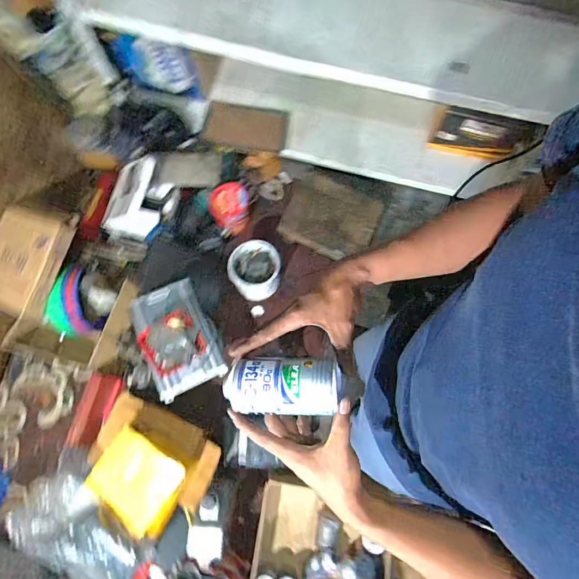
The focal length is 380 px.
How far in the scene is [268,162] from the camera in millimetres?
1590

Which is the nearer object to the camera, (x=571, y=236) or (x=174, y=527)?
(x=571, y=236)

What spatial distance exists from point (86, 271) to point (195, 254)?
0.385 metres

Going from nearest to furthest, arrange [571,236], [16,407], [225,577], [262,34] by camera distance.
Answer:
[571,236], [225,577], [262,34], [16,407]

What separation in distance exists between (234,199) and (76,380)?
35.13 inches

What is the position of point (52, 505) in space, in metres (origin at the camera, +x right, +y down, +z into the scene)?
(-0.638, 0.579, 1.026)

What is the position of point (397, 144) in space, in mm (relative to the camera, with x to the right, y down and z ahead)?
(428, -575, 1507)

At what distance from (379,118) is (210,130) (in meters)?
0.675

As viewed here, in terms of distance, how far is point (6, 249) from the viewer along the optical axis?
1172 mm

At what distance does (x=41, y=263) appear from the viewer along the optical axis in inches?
48.26

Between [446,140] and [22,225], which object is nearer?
[22,225]

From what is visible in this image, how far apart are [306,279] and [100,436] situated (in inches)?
35.29

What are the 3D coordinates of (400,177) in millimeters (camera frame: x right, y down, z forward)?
(470, -474, 1598)

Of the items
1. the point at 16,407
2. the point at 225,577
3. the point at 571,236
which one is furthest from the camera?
the point at 16,407

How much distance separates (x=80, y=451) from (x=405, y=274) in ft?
4.546

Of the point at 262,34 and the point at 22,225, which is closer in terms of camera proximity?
the point at 22,225

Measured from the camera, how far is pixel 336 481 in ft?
1.350

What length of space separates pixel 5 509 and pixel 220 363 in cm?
88.9

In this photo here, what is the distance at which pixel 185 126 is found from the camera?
1.533 meters

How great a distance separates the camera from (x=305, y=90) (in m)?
1.512

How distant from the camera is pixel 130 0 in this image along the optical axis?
120.3 centimetres

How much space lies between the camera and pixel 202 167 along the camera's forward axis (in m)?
1.454

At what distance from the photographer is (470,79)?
112.1 cm
